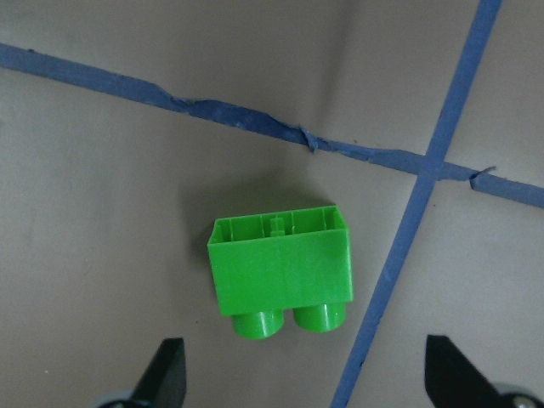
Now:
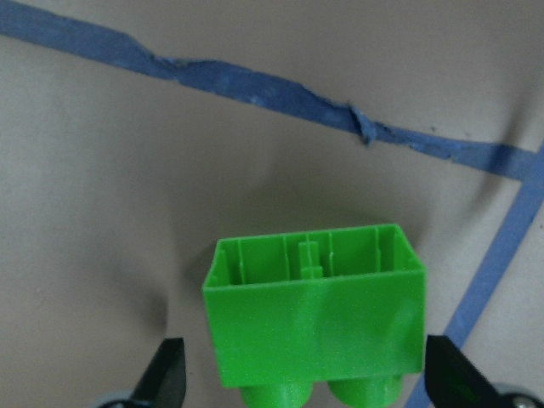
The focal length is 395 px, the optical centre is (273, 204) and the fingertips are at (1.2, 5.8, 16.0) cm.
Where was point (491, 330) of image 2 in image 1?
[410, 282]
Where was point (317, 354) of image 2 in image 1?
[284, 288]
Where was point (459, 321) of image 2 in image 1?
[387, 276]
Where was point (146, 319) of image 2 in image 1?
[164, 277]
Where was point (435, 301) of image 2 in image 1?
[368, 260]
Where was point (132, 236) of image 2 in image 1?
[155, 219]
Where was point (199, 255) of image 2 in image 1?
[202, 231]
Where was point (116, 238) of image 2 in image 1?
[144, 220]
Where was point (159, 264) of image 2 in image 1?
[174, 238]
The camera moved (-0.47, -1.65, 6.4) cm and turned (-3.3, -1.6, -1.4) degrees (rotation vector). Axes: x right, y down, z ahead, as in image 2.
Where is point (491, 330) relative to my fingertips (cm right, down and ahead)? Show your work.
Same point in image 1: (410, 282)
Lens distortion: small
Without the rotation = (410, 282) rotated by (3.3, 1.6, 1.4) degrees = (419, 263)
Disparity in x = 419 − 491 = -72 px
Pixels from centre = 419 − 273 = 146 px
Depth = (focal length × move right − pixels from centre × move ahead) / disparity = (395 × (-0.47) − 146 × 6.4) / (-72) = (-185.65 − 934.4) / (-72) = -1120.05 / (-72) = 15.6 cm
Right of the camera = (x − centre x) × depth / focal length = (491 − 273) × 15.6 / 395 = 8.6 cm
Down from the camera = (y − centre y) × depth / focal length = (330 − 204) × 15.6 / 395 = 5.0 cm
Offset = (right, down, depth) − fingertips = (8.6, 5.0, 15.6) − (1.2, 5.8, 16.0) = (7.4, -0.8, -0.4) cm
Is that point where the fingertips would close? no
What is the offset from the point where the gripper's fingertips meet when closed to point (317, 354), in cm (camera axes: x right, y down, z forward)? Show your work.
Same point in image 1: (284, 288)
Lens distortion: small
Without the rotation = (284, 288) rotated by (3.3, 1.6, 1.4) degrees = (293, 265)
Disparity in y = 265 − 354 = -89 px
Pixels from centre = 265 − 204 = 61 px
Depth = (focal length × move down − pixels from centre × move ahead) / disparity = (395 × (-1.65) − 61 × 6.4) / (-89) = (-651.75 − 390.4) / (-89) = -1042.15 / (-89) = 11.7 cm
Right of the camera = (x − centre x) × depth / focal length = (317 − 273) × 11.7 / 395 = 1.3 cm
Down from the camera = (y − centre y) × depth / focal length = (354 − 204) × 11.7 / 395 = 4.4 cm
Offset = (right, down, depth) − fingertips = (1.3, 4.4, 11.7) − (1.2, 5.8, 16.0) = (0.1, -1.4, -4.3) cm
Is that point where the fingertips would close? maybe
